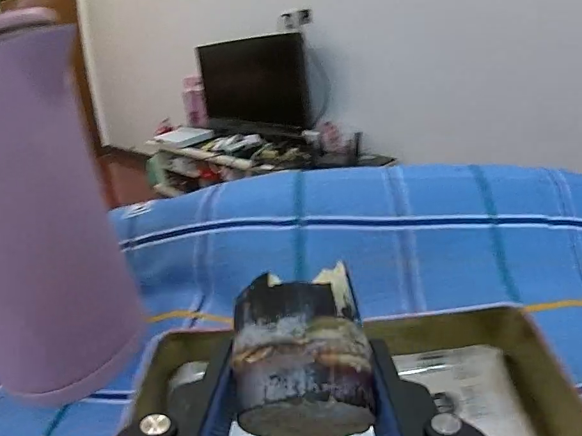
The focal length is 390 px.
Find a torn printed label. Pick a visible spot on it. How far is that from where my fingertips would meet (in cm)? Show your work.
Where the fingertips would meet: pixel (301, 354), depth ≈ 13.1 cm
Torn printed label: pixel (303, 364), depth ≈ 8.9 cm
Forward = object depth - fingertip depth = 8.9 - 13.1 = -4.2 cm
Right of the fingertips ≈ 0.0 cm
Down from the fingertips ≈ -0.9 cm
Distance = √(forward² + right² + down²) = √((-4.2)² + 0.0² + (-0.9)²) = 4.3 cm
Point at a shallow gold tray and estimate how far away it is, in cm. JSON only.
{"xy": [545, 351], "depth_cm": 16.1}
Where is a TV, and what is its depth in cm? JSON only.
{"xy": [254, 80], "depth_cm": 172.9}
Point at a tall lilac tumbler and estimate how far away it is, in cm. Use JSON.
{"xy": [5, 211], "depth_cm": 15.7}
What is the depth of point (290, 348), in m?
0.091
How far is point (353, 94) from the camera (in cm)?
155.2
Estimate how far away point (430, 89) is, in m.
1.317
